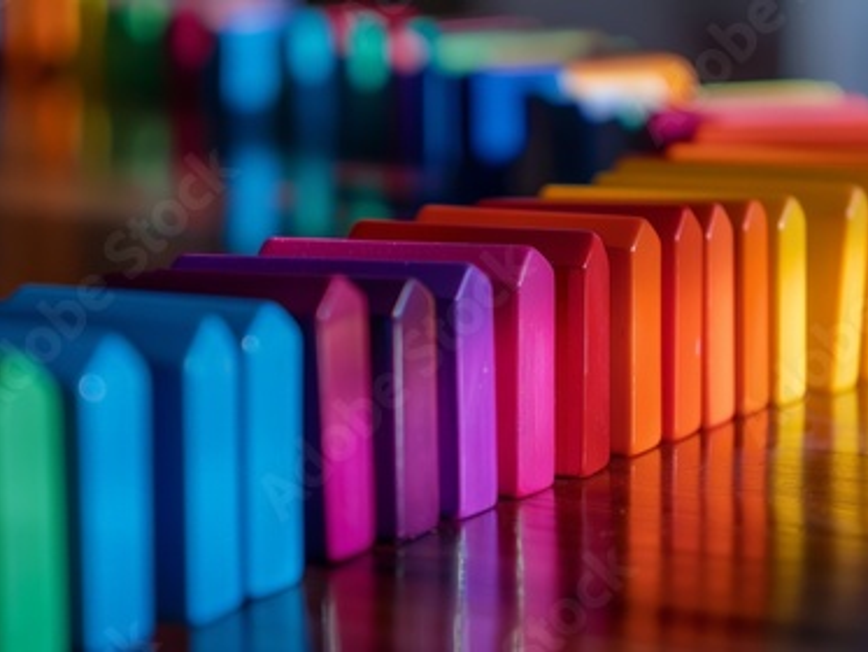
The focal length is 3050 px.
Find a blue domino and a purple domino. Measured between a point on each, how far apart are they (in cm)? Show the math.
Blue domino: pixel (175, 434), depth: about 39.6 cm
Purple domino: pixel (450, 355), depth: about 44.1 cm
Difference across the image: about 3.7 cm
Depth difference = 44.1 - 39.6 = 4.5 cm
Distance = sqrt(difference across the image^2 + depth difference^2) = sqrt(3.7^2 + 4.5^2) = 5.8 cm
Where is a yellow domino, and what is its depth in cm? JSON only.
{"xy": [824, 257], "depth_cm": 54.7}
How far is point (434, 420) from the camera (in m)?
0.44
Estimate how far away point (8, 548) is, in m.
0.37
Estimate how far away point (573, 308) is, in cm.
47.1
